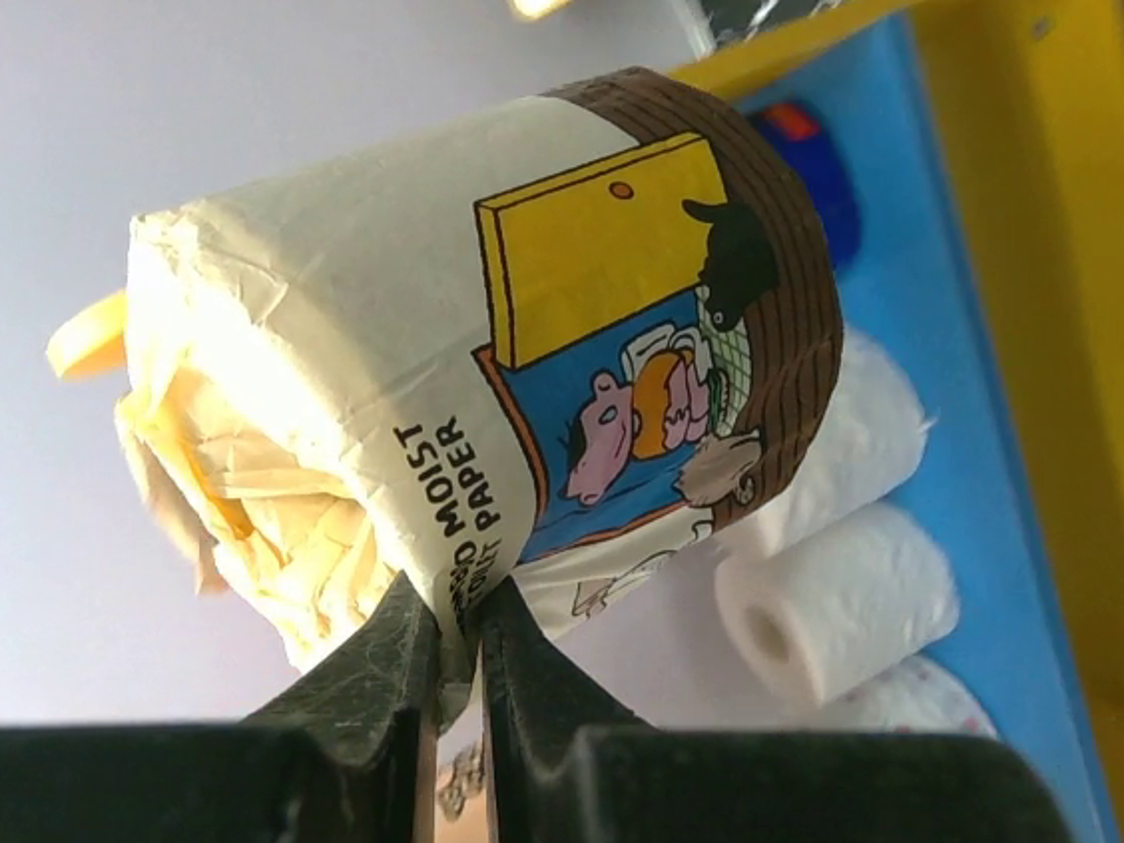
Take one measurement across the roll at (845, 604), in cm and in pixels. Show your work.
Actual size ≈ 13.7 cm
Endpoints: (738, 646), (947, 566)
Apparent size = √((947 - 738)² + (646 - 566)²) = 224 px
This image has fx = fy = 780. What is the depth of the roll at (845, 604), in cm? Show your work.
Depth = focal length × actual size / apparent size = 780 × 13.7 / 224 = 47.7 cm
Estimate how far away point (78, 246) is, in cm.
59.0
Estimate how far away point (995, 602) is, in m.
0.440
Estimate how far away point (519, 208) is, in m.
0.123
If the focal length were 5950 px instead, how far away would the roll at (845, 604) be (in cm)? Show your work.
Depth = focal length × actual size / apparent size = 5950 × 13.7 / 224 = 363.9 cm
